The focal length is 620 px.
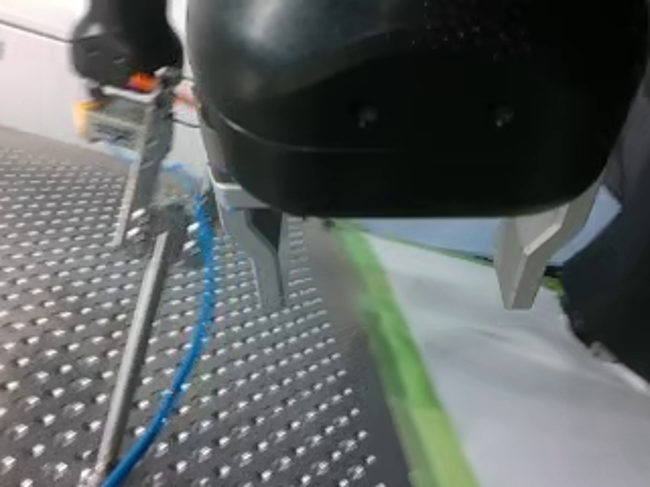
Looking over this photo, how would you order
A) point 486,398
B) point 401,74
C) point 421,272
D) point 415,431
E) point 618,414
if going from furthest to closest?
point 421,272 > point 618,414 > point 486,398 > point 415,431 > point 401,74

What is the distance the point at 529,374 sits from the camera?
51.0 cm

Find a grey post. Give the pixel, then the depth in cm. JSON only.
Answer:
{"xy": [131, 356], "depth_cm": 23.9}

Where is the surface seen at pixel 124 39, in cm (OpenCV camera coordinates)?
(-12.0, -12.3, 38.3)

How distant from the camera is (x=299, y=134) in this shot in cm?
8.7

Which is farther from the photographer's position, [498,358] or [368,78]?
[498,358]

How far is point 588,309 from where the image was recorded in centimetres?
71.6

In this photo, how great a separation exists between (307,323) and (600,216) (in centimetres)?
66.9

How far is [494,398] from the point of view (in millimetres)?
443

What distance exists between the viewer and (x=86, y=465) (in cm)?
26.4

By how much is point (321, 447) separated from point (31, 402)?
0.142 metres

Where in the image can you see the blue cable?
[185,368]

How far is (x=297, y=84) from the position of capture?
8.2 cm

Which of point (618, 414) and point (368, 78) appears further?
point (618, 414)

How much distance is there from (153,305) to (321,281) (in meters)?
0.303

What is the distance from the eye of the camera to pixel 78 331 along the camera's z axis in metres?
0.351

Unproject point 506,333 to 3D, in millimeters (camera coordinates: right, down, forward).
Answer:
(173, 86, 577)

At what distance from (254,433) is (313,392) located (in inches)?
2.34

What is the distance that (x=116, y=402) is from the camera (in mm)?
247
